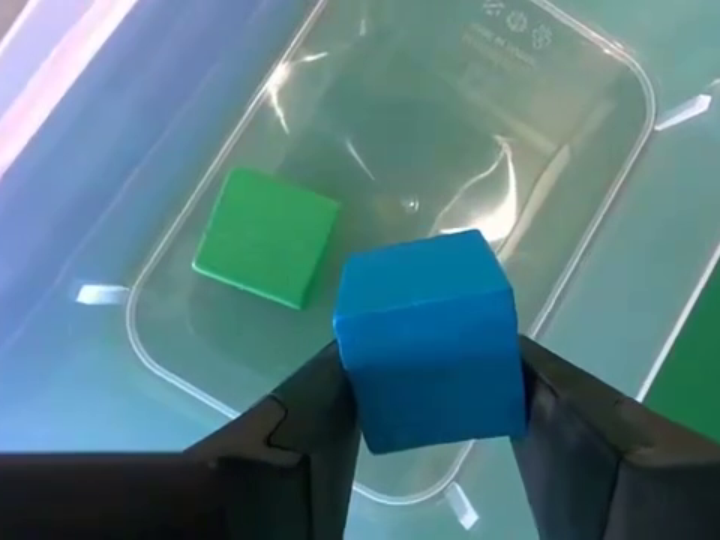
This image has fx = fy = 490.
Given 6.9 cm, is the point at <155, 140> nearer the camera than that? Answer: no
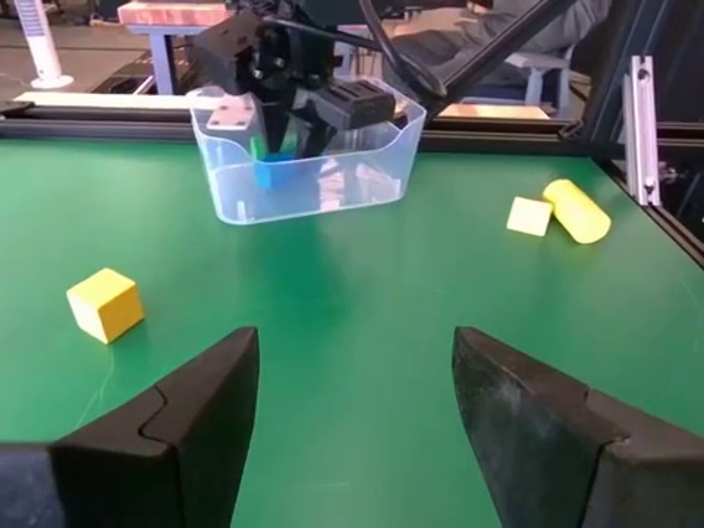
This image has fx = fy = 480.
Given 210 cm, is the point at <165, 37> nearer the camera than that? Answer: yes
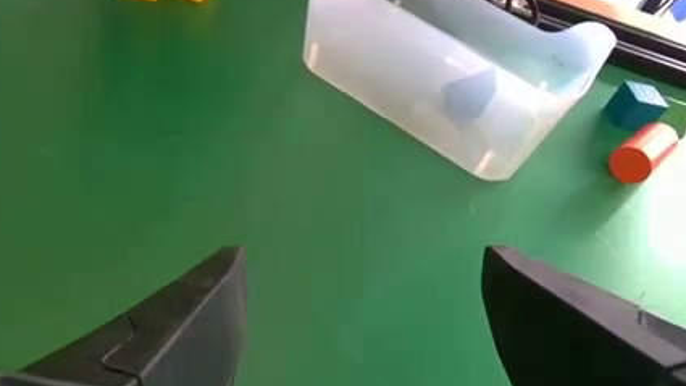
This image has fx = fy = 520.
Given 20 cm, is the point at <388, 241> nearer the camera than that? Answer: no
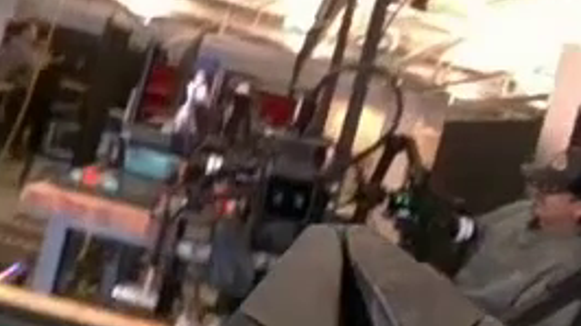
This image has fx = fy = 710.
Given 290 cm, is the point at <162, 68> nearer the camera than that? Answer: no
